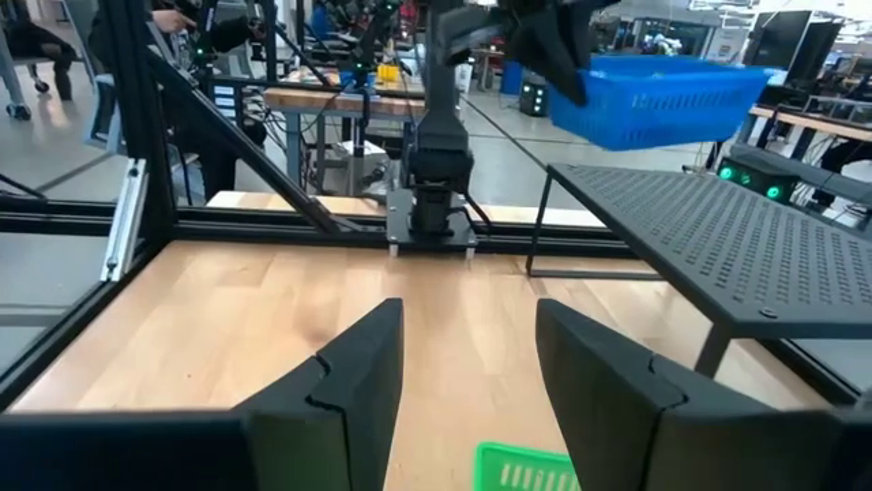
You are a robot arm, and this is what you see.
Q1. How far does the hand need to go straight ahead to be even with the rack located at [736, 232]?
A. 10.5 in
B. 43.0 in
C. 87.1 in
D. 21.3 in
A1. A

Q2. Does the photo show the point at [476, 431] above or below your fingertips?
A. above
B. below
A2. B

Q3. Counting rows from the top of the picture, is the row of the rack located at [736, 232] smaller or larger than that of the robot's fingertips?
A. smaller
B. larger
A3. A

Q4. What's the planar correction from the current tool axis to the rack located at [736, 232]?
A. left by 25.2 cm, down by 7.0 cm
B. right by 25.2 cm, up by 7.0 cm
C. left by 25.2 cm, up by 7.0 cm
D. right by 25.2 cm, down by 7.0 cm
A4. D

